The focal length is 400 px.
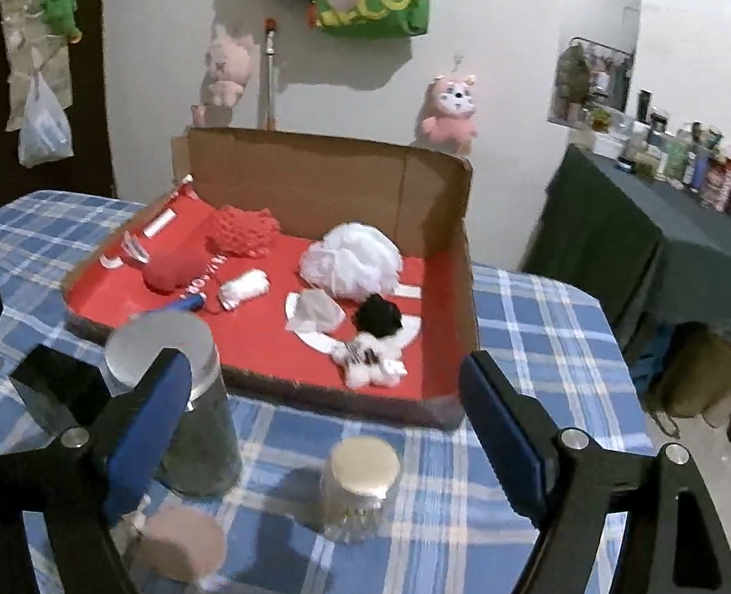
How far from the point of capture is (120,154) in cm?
146.0

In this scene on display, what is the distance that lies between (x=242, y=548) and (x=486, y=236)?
1378 mm

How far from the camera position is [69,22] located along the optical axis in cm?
85.4

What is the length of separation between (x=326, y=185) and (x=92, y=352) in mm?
324

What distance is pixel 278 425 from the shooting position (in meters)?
0.289

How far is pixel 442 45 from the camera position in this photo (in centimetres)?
106.1

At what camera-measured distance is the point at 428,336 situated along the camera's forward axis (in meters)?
0.385

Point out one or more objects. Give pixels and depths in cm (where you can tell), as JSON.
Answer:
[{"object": "black pom-pom", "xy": [377, 314], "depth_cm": 36.9}, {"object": "red pouch", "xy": [174, 268], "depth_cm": 38.3}, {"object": "white roll", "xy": [243, 286], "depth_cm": 38.3}, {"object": "cardboard box", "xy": [326, 172], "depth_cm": 45.9}, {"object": "small plush", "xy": [368, 356], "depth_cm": 34.0}, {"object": "grey lid", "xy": [159, 340]}]

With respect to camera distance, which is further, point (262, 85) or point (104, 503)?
point (262, 85)

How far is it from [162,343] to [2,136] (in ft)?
4.562

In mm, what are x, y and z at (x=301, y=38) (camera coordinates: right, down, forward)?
(-194, -845, 1107)

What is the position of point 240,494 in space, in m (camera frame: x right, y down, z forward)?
(-0.080, 0.136, 0.239)

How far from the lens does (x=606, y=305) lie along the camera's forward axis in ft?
2.700

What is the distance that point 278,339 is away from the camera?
14.13 inches

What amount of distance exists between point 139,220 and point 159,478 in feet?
0.945

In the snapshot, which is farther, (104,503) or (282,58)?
(282,58)

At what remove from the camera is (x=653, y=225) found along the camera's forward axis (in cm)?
65.4

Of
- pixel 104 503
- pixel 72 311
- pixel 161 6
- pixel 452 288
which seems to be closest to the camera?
pixel 104 503
